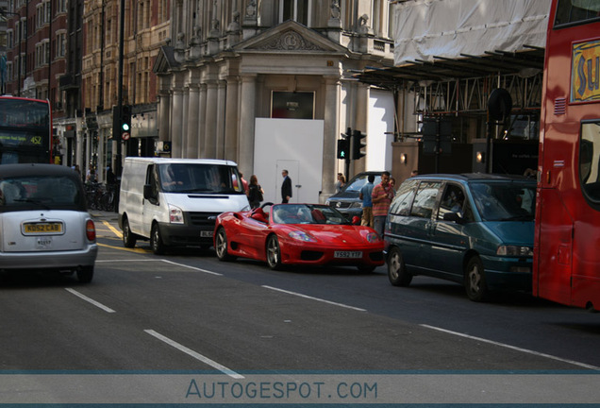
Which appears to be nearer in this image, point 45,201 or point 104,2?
point 45,201

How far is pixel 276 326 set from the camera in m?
11.0

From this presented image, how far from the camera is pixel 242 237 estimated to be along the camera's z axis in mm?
19891

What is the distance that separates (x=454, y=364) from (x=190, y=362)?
235cm

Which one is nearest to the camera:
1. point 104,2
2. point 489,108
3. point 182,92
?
point 489,108

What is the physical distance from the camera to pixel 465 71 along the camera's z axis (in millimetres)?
27672

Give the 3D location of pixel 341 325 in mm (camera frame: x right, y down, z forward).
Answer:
(473, 1366, 11250)

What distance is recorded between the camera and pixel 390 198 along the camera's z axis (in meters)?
23.8

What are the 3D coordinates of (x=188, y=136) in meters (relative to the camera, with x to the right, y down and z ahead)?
(-5.79, -3.49, 51.69)

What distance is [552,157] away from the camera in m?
11.5

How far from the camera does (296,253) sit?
59.7 feet

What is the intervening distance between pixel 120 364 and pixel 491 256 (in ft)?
21.2

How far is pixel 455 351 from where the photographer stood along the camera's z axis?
9609 mm

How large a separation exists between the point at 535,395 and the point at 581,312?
6.59m

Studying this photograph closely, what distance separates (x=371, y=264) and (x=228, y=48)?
2898cm

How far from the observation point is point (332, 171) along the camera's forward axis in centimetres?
4334

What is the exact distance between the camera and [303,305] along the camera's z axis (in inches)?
515

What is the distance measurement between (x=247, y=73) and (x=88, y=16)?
33772 millimetres

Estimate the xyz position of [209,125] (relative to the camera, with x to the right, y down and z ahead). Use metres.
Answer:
(-4.42, -3.87, 49.03)

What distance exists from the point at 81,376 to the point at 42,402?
3.02 feet

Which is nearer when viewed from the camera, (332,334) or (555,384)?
(555,384)

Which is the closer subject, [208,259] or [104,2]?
[208,259]

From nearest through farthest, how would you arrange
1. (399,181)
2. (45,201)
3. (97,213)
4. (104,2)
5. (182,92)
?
(45,201) → (399,181) → (97,213) → (182,92) → (104,2)
